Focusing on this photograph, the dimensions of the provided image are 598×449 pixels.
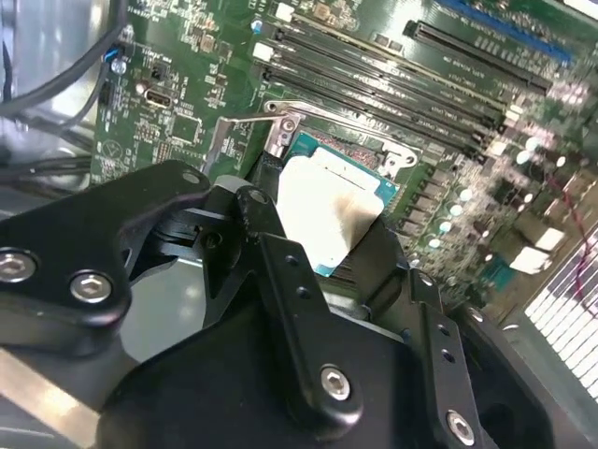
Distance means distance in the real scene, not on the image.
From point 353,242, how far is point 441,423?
94 millimetres

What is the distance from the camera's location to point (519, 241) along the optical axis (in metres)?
0.252

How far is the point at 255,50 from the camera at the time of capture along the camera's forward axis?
18.9 centimetres

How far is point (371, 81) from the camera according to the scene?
8.45 inches

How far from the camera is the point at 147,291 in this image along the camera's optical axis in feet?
0.762

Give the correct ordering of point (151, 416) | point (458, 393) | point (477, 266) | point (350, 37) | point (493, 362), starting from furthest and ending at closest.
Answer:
point (477, 266) → point (350, 37) → point (493, 362) → point (458, 393) → point (151, 416)

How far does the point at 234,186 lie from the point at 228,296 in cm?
4.2

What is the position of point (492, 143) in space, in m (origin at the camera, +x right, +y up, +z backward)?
(0.117, 0.047, -0.221)

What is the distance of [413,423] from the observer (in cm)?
7.3

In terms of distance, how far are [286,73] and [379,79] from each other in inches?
2.14

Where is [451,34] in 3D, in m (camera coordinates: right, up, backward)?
(0.086, 0.105, -0.205)

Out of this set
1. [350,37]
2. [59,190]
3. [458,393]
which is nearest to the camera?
[458,393]

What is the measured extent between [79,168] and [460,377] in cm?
25.4

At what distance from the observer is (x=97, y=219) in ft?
0.255

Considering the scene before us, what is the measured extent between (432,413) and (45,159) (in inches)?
10.60

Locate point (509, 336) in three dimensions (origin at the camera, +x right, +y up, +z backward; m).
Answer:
(0.150, -0.081, -0.260)

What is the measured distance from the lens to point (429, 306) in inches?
4.12

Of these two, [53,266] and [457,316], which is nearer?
[53,266]

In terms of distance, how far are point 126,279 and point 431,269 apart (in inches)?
10.20

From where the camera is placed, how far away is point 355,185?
0.471ft

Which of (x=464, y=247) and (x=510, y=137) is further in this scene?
(x=464, y=247)

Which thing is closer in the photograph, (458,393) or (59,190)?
(458,393)

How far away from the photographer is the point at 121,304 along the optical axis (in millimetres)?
64
